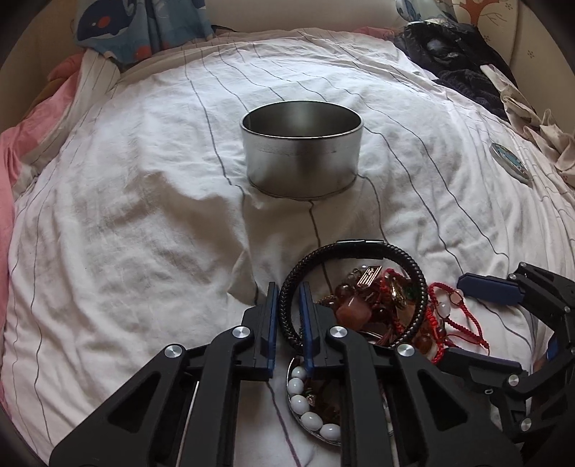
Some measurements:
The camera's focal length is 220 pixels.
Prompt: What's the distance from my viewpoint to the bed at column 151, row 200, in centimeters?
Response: About 14 centimeters.

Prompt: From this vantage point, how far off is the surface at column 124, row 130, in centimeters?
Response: Around 23 centimeters.

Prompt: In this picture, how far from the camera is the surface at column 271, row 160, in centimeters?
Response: Roughly 14 centimeters.

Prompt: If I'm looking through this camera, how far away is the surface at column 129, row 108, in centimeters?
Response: Somewhere near 31 centimeters.

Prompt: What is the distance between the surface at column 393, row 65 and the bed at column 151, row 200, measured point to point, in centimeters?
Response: That's roughly 73 centimeters.

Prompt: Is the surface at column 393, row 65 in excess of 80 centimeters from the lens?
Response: no

